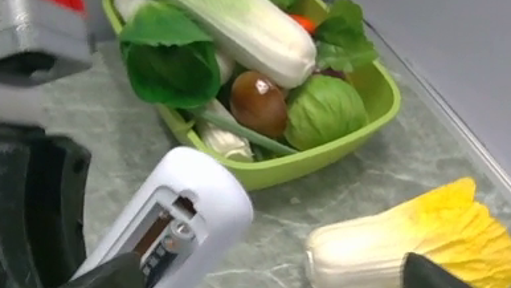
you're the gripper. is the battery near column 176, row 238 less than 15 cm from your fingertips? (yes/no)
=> yes
